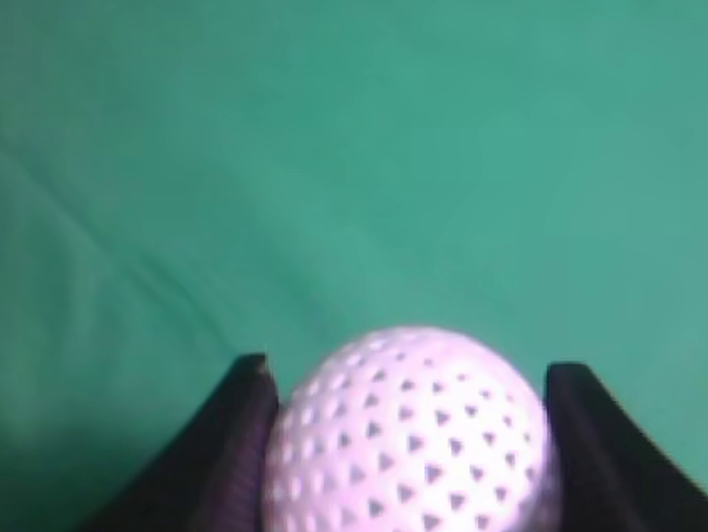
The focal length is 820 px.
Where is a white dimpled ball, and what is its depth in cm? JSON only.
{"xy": [413, 497], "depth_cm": 9.2}
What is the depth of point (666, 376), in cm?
29.1
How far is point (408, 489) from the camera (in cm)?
9.3
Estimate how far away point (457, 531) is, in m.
0.092
